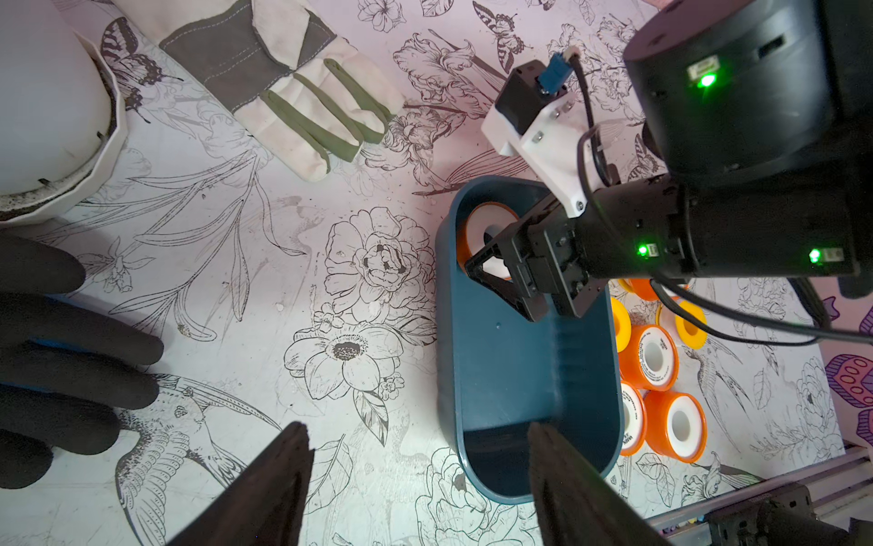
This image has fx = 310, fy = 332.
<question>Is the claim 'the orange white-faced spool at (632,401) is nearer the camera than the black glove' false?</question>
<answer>yes</answer>
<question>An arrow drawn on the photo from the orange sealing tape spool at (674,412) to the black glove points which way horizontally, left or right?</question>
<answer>left</answer>
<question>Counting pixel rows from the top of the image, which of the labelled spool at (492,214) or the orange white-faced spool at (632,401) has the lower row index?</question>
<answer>the labelled spool</answer>
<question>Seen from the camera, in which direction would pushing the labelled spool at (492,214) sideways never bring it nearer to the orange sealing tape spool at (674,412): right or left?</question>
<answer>left</answer>
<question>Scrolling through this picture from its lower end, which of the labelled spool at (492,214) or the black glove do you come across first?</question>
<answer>the black glove</answer>
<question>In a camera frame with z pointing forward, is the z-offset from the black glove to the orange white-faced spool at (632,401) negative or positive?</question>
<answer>positive</answer>
